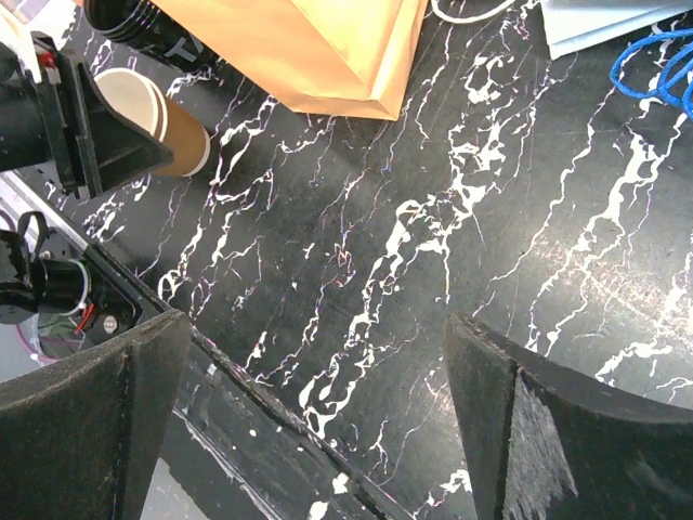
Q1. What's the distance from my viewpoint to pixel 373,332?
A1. 39.6 cm, roughly.

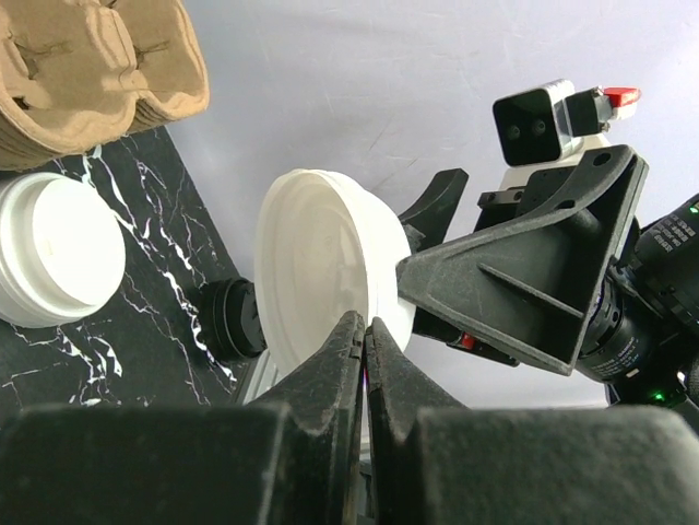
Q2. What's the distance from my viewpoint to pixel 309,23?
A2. 45.1 cm, roughly.

